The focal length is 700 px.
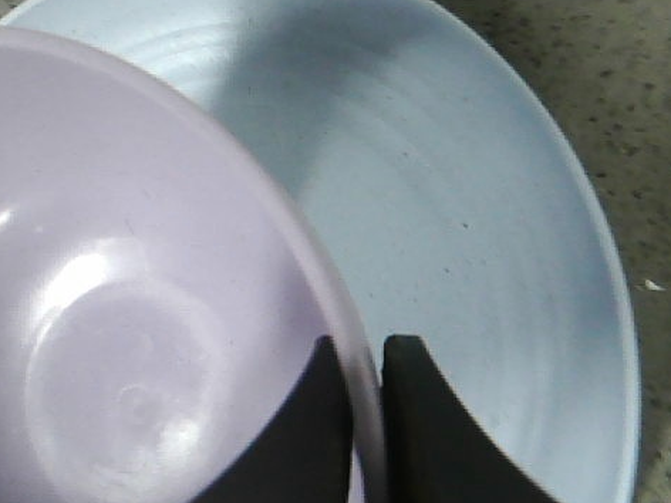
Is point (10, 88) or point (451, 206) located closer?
point (10, 88)

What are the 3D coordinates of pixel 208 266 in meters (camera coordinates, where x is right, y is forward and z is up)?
(-0.026, 0.145, -0.003)

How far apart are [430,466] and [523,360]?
109 millimetres

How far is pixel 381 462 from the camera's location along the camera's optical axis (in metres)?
0.098

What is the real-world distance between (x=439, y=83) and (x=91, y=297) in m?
0.100

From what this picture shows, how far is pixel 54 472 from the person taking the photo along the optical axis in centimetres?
15.7

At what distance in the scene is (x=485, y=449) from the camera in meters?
0.083

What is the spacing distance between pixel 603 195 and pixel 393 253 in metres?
0.059

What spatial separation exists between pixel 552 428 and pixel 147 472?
95 mm

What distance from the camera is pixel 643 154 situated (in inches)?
7.27

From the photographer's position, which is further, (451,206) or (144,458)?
(451,206)

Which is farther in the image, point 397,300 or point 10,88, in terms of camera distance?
point 397,300

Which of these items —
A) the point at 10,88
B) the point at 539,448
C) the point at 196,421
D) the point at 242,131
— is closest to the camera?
the point at 10,88

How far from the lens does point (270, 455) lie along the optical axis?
8.1 cm

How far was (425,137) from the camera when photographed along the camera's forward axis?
0.189 metres

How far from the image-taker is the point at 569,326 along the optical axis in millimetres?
170

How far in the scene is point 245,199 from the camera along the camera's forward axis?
0.130 metres

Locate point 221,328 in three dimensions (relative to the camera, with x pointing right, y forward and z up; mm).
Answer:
(-24, 148, -16)

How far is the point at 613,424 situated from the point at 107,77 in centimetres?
12.8

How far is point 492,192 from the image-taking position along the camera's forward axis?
0.595ft

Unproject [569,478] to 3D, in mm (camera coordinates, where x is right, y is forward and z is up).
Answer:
(56, 169, -54)

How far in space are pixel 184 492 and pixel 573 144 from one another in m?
0.131

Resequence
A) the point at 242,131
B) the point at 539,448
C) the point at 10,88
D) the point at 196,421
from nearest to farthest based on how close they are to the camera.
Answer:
the point at 10,88, the point at 196,421, the point at 539,448, the point at 242,131
